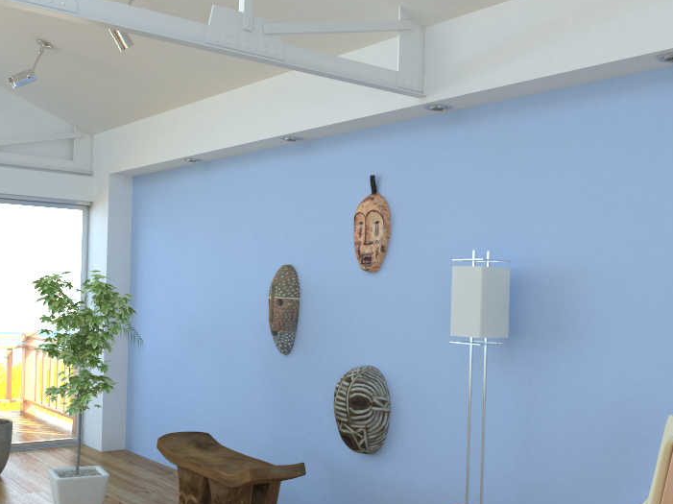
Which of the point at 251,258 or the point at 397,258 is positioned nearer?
the point at 397,258

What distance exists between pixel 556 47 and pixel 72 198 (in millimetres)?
4665

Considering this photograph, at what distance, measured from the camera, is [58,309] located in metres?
4.65

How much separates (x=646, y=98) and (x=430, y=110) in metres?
1.12

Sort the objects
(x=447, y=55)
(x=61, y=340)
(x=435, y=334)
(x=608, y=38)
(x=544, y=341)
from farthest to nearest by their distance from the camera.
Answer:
(x=61, y=340), (x=435, y=334), (x=447, y=55), (x=544, y=341), (x=608, y=38)

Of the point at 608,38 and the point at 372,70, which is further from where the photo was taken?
the point at 372,70

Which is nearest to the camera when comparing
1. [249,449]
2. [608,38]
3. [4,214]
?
[608,38]

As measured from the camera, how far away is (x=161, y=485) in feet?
18.4

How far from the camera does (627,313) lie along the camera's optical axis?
3.26 metres

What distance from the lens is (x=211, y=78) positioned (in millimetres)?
5263

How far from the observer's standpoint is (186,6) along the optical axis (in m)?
4.52

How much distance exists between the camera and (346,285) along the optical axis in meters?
4.65

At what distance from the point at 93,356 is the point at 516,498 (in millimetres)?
2618

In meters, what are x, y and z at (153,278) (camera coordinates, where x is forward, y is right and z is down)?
(6.55, -1.41, 0.21)

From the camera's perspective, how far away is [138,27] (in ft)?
10.2

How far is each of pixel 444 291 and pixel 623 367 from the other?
1029mm

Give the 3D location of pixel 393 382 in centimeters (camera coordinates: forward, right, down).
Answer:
(431, 29, 67)

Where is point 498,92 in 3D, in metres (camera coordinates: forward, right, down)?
(3.68, 0.70, -0.68)

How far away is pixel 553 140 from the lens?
3589 millimetres

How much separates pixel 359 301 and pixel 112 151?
3.08 m

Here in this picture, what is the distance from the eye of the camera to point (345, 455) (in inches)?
180

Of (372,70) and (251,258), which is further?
(251,258)

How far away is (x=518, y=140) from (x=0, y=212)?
4520 millimetres
